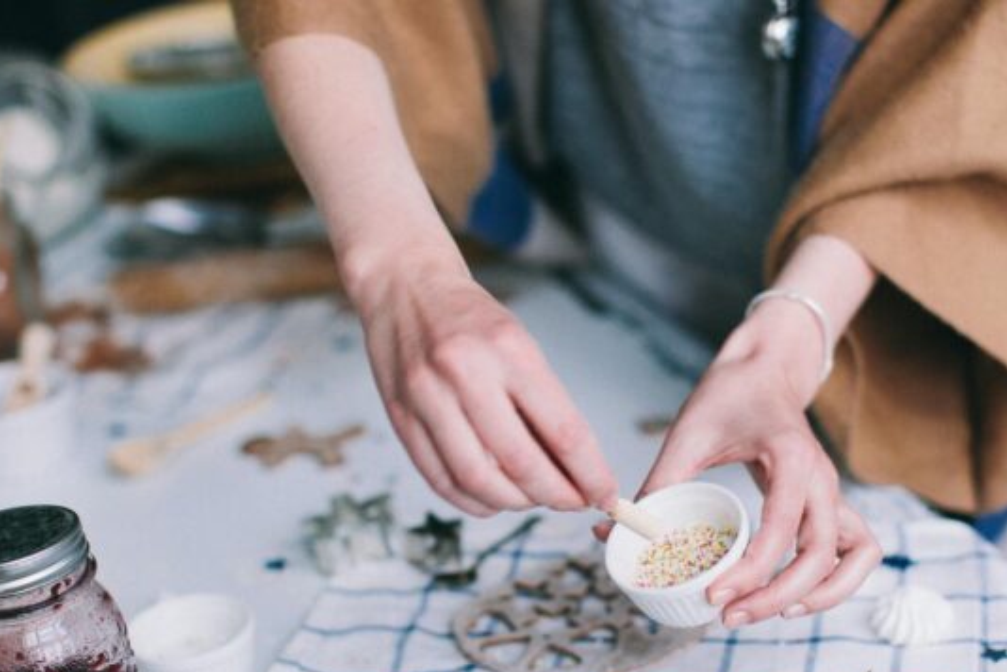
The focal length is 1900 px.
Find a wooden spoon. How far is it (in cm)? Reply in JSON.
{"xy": [178, 438], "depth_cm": 130.6}
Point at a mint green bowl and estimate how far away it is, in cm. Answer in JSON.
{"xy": [189, 117], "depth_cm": 161.2}
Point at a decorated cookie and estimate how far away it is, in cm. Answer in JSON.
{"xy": [564, 629], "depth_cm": 108.6}
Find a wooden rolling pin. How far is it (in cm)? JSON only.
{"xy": [227, 280], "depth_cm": 151.7}
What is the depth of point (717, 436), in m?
1.068
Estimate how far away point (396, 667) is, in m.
1.081
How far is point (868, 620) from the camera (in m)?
1.074
